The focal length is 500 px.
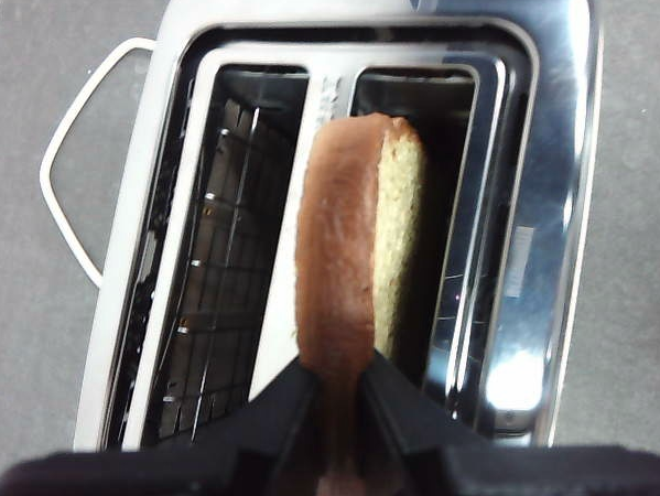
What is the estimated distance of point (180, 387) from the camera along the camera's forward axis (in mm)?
189

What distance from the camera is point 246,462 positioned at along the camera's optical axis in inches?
2.57

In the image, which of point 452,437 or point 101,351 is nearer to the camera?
point 452,437

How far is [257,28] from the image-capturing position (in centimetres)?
17.5

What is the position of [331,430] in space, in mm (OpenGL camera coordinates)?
(0, -39, -106)

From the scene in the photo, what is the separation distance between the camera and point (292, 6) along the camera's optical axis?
0.560ft

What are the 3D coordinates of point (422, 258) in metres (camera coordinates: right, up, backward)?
(0.032, -0.004, -0.171)

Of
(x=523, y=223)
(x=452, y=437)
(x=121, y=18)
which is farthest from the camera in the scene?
(x=121, y=18)

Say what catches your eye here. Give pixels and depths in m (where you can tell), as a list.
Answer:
- white cord (47, 176)
- toaster (551, 205): 0.132 m

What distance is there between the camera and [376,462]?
99 millimetres

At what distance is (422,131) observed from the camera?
0.595 feet

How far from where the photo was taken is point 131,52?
17.10 inches

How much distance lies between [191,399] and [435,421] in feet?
0.44

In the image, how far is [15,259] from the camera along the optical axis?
0.47 meters

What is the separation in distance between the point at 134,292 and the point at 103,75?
33.5 cm

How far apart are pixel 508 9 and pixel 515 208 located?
59 millimetres

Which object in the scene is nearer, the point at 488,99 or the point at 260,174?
the point at 488,99

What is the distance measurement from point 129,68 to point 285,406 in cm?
41.9
